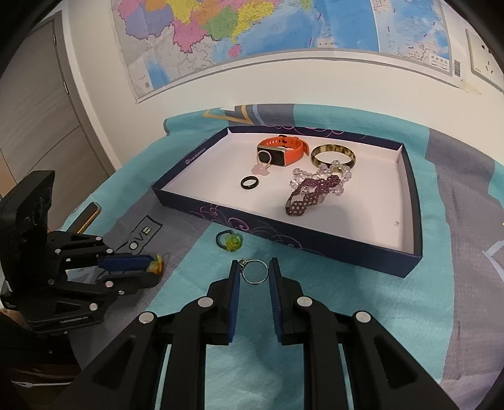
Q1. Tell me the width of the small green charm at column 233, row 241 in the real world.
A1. Roughly 1.8 centimetres.

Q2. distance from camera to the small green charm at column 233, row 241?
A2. Somewhere near 17.3 centimetres.

